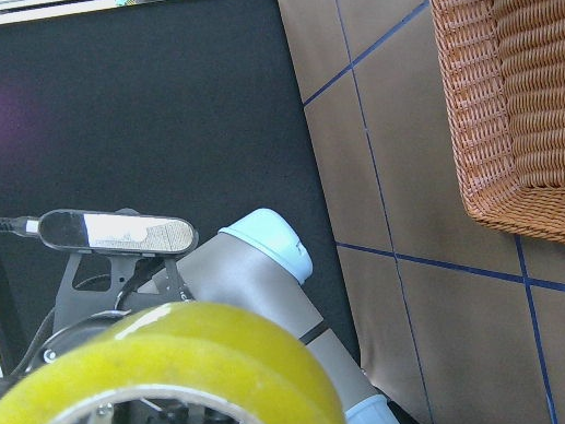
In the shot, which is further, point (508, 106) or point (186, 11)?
point (186, 11)

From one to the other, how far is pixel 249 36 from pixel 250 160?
335 mm

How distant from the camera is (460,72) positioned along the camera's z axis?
1.938 feet

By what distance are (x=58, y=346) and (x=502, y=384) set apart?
677 millimetres

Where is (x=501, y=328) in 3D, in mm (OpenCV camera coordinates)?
(316, 168, 725)

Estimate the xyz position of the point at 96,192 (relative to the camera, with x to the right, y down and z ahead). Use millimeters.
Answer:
(-479, -49, 1312)

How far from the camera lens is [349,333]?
144.2cm

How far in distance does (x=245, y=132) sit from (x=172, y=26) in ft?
1.097

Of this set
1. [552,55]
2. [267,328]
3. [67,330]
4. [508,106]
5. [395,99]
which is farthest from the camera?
[395,99]

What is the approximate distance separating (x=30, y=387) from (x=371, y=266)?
1106mm

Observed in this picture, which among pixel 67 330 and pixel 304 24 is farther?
pixel 304 24

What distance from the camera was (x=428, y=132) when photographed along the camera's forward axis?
2.601ft

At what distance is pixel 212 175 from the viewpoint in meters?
1.368

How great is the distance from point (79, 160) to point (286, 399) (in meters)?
1.315

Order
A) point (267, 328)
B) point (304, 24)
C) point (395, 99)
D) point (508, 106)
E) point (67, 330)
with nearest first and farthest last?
1. point (267, 328)
2. point (67, 330)
3. point (508, 106)
4. point (395, 99)
5. point (304, 24)

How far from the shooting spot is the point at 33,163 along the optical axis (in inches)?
50.39

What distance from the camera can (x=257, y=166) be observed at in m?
1.391

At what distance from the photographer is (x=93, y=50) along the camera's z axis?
4.279 ft

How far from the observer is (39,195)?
4.211 ft

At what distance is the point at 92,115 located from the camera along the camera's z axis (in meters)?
1.306

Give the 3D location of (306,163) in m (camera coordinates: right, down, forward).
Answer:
(0.067, -0.136, 1.415)

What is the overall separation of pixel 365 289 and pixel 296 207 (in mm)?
307

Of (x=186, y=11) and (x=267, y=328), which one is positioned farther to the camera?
(x=186, y=11)
